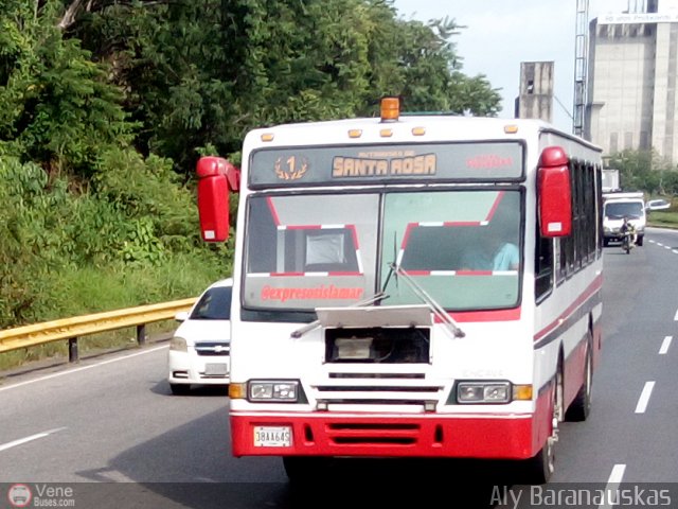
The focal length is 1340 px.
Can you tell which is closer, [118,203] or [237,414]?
[237,414]

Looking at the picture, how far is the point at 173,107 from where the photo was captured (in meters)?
35.0

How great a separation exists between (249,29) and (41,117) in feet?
18.4

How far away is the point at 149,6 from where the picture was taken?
34219mm

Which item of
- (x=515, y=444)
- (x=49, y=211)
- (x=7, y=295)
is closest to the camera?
(x=515, y=444)

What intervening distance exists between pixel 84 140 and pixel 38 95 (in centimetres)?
168

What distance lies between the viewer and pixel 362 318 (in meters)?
8.75

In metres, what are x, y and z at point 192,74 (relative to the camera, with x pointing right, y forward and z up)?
(-3.81, 34.84, 4.66)

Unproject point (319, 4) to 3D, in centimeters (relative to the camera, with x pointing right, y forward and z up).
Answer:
(-51, 3503, 651)

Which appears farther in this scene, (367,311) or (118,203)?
(118,203)

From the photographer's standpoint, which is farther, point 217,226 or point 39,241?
point 39,241

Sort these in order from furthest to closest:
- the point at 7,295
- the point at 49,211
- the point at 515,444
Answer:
the point at 49,211 > the point at 7,295 > the point at 515,444

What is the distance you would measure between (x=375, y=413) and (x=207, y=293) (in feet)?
30.4

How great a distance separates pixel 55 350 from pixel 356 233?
13.6m

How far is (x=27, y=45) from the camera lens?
28.2 metres

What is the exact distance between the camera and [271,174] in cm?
952

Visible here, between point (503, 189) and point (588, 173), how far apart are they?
445 cm

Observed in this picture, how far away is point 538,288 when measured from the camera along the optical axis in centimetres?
922

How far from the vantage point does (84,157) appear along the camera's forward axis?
3219cm

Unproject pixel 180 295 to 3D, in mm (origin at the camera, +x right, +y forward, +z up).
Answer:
(-3447, 29219, -888)

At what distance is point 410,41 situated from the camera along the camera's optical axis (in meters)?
56.6

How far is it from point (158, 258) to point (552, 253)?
22.2m

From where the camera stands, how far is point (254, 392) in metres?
8.98
